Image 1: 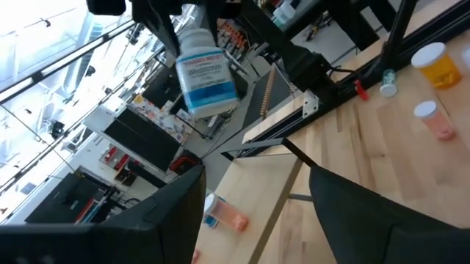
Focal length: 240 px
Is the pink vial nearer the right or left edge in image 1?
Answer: right
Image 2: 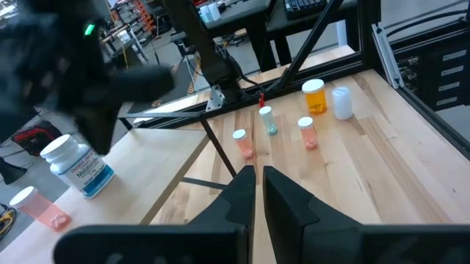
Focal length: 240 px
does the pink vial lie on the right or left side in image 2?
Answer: left
